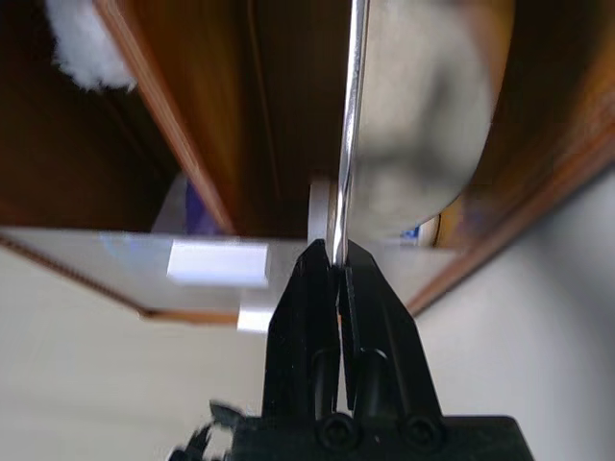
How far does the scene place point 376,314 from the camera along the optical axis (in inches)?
3.08

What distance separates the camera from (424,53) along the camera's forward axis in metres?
0.102

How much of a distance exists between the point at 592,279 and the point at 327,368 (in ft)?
0.463

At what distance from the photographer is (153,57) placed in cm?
14.8

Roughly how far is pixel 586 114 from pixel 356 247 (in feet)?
0.361

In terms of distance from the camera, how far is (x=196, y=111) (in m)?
0.195

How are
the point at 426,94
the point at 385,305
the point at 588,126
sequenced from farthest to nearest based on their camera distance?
1. the point at 588,126
2. the point at 426,94
3. the point at 385,305

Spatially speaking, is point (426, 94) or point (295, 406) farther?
point (426, 94)

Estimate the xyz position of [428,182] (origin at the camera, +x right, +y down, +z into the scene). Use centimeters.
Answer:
(4.6, -1.7, 13.9)

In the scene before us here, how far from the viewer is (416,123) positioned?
4.54 inches

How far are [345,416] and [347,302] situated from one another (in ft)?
0.087

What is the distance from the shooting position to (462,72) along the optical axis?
105 mm

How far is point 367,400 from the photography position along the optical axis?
7.0 cm

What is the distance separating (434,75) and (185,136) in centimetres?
12.3

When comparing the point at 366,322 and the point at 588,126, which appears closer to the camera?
the point at 366,322

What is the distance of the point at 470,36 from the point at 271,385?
0.100 meters

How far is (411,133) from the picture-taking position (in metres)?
0.118

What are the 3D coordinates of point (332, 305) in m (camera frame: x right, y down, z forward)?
(0.006, 0.016, 0.081)

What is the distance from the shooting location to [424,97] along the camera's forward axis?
0.110 metres

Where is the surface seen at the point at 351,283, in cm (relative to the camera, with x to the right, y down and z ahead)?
(1.1, 1.2, 8.6)

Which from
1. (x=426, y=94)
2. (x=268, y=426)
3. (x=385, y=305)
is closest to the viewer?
(x=268, y=426)

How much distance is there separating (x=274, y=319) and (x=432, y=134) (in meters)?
0.078
